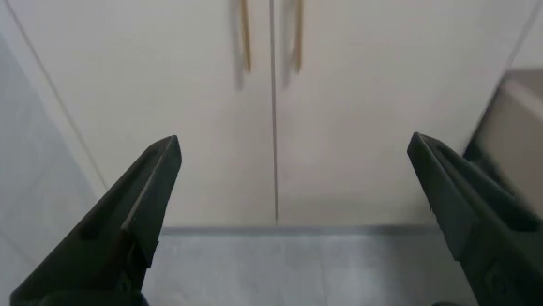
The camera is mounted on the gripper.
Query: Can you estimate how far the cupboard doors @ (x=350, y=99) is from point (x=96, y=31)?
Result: 0.449m or so.
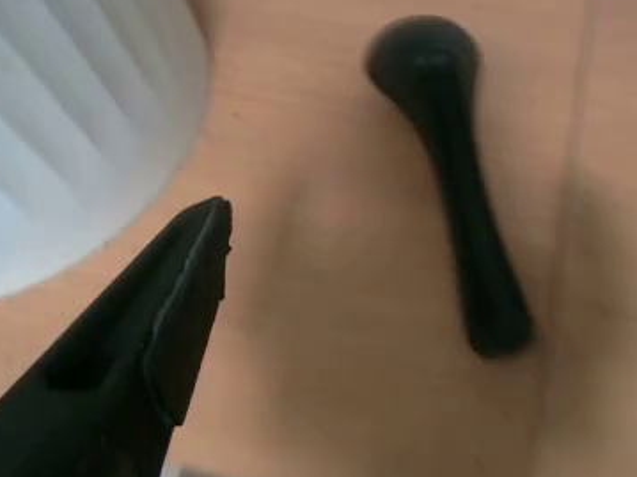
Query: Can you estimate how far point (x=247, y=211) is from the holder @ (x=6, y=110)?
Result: 0.081m or so.
